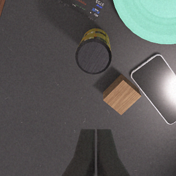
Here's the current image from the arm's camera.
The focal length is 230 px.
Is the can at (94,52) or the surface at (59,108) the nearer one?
Closer: the can at (94,52)

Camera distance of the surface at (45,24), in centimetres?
The depth is 44.7 centimetres.

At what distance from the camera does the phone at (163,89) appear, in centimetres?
Approximately 47.2 centimetres.

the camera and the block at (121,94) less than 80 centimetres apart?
Yes.

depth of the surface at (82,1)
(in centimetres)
42.8 centimetres, roughly.

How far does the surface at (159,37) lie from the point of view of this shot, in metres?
Roughly 0.427 metres from the viewpoint.

